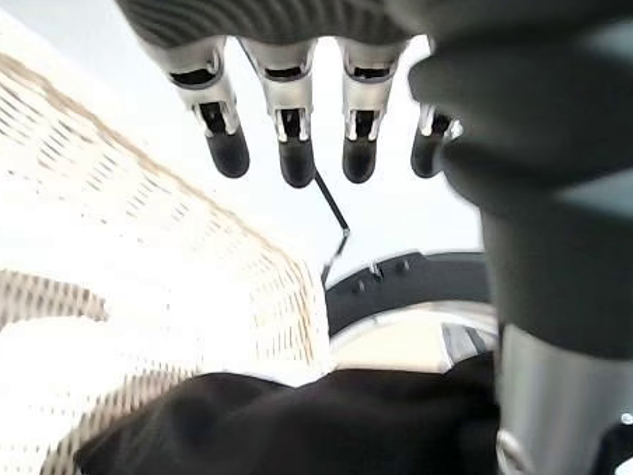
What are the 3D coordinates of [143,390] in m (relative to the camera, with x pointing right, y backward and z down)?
(-0.111, -0.269, 0.098)

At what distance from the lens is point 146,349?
11.17 inches

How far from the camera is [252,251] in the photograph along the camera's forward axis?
0.350 metres

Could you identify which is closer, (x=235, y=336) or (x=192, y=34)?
(x=192, y=34)

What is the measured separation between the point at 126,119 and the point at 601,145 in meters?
0.252

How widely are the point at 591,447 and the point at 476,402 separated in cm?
6.8

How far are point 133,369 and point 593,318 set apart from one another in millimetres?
270

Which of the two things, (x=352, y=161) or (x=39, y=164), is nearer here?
(x=352, y=161)

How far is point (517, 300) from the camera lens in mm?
69

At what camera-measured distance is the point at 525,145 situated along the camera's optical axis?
0.189ft

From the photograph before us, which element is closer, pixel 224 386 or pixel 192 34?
pixel 192 34

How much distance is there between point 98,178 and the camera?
270 mm

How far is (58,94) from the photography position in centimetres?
23.5

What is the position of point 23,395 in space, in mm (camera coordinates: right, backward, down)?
(-153, -216, 82)

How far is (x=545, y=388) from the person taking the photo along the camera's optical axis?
73 millimetres

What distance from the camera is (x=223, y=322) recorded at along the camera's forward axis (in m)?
0.346

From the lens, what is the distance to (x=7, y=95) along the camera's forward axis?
0.229m

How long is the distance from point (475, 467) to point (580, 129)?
0.115 metres

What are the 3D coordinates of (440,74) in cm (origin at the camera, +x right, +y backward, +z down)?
(1.6, -6.2, -2.1)

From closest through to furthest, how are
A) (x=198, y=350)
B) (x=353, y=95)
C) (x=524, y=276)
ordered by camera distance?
(x=524, y=276) < (x=353, y=95) < (x=198, y=350)

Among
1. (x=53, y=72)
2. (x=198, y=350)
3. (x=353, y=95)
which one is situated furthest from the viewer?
(x=198, y=350)

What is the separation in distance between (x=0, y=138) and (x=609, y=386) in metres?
0.285

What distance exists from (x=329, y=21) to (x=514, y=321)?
6.0cm
